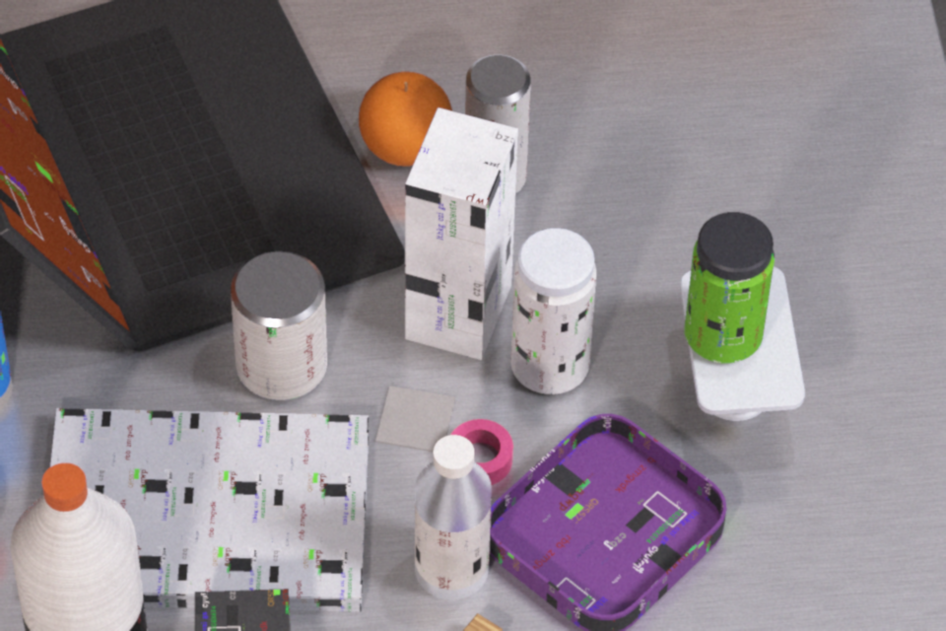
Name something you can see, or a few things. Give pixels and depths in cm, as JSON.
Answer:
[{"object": "jar", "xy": [553, 311], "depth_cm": 264.8}, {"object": "box", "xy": [459, 233], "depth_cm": 263.7}]

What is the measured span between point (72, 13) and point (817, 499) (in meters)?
0.792

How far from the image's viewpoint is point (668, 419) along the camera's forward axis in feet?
8.973

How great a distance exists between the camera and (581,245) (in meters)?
2.650

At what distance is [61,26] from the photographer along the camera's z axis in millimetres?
2952

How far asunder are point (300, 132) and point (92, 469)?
381 millimetres

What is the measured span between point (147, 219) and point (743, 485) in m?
0.548

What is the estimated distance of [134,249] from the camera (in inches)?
110.63

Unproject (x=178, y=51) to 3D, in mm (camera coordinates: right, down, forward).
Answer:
(-254, -228, 2936)

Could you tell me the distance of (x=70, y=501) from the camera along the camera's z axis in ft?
7.601

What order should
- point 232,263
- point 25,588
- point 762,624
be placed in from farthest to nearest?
point 232,263 → point 762,624 → point 25,588

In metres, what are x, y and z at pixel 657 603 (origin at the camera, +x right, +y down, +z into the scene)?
(0.143, 0.224, 2.634)

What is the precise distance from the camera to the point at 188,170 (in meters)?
2.861

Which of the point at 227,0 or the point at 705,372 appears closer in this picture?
the point at 705,372

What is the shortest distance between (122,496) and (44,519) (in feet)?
1.055

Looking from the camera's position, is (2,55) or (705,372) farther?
(2,55)

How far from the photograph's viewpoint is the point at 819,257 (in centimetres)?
283.3

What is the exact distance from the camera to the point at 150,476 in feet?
8.768
